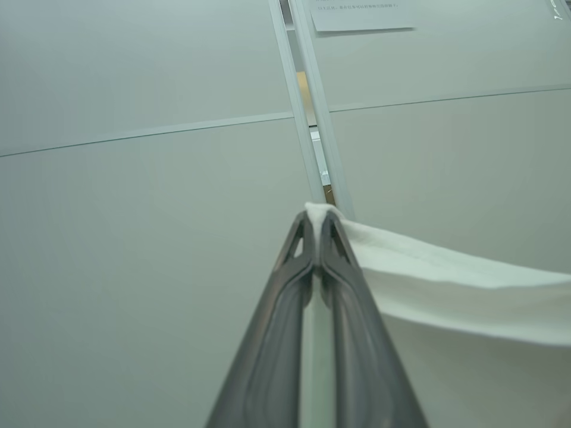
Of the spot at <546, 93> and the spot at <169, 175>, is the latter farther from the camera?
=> no
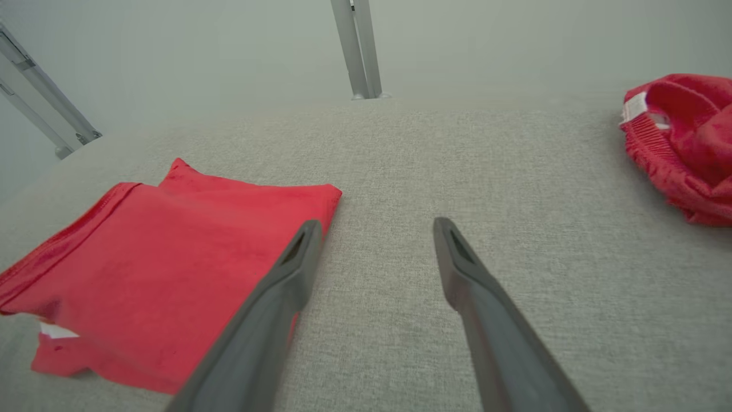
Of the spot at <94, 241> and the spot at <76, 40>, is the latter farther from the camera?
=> yes
